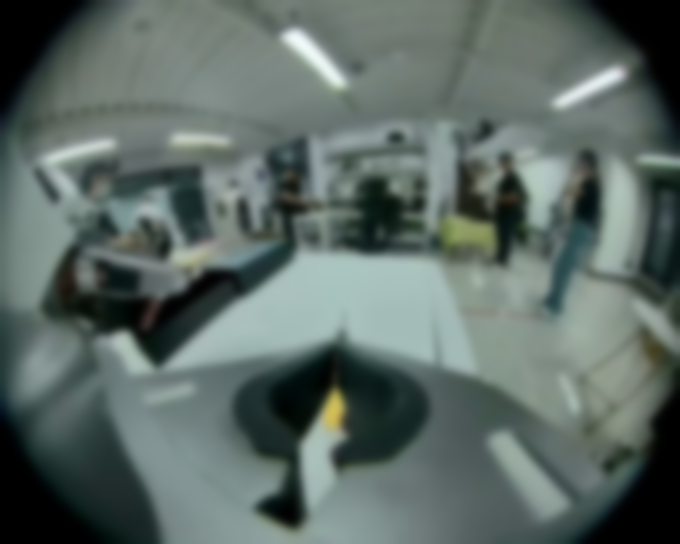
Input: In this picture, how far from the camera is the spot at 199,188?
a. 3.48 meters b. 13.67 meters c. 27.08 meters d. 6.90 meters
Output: a. 3.48 meters
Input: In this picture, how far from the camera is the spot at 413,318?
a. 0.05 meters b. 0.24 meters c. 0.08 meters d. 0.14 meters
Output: b. 0.24 meters
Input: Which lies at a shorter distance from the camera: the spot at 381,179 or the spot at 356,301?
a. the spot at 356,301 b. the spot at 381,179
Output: a. the spot at 356,301
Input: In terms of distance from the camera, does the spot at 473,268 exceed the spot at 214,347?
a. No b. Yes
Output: b. Yes
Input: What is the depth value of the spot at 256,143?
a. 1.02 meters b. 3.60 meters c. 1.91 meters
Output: b. 3.60 meters
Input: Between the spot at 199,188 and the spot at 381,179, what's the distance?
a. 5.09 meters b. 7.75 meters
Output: a. 5.09 meters
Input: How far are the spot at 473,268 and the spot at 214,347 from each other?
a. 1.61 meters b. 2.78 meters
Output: b. 2.78 meters
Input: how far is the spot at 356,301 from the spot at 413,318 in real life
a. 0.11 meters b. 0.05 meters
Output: a. 0.11 meters
